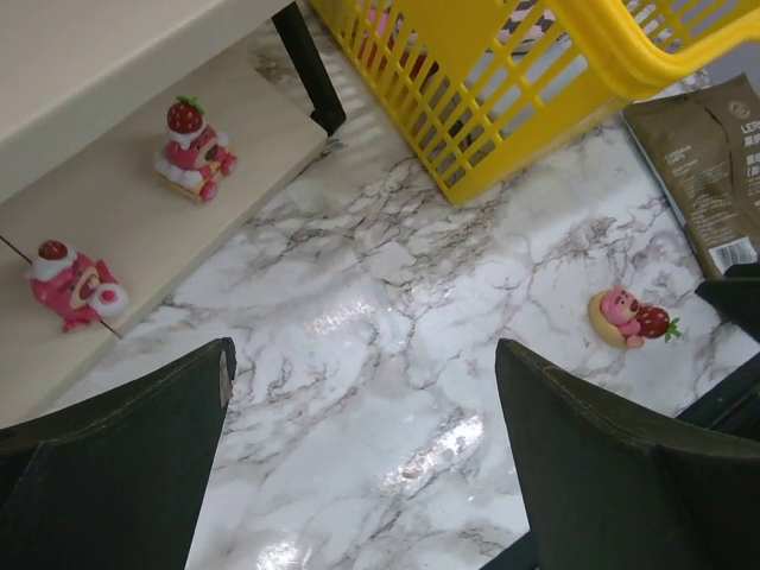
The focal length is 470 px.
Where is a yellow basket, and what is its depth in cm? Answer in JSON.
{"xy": [481, 109], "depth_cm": 33.7}
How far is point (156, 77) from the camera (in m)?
0.158
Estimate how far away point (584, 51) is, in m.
0.236
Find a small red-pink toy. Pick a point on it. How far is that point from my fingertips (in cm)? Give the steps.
Where the fingertips would meet: at (363, 349), depth ~ 14.9 cm
Small red-pink toy: at (75, 285), depth ~ 26.8 cm
Forward = object depth - fingertip depth = 26.8 - 14.9 = 11.9 cm
Right of the fingertips ~ -17.3 cm
Down from the fingertips ~ -2.2 cm
Distance = sqrt(forward**2 + right**2 + down**2) = sqrt(11.9**2 + (-17.3)**2 + (-2.2)**2) = 21.1 cm
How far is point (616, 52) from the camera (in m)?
0.222
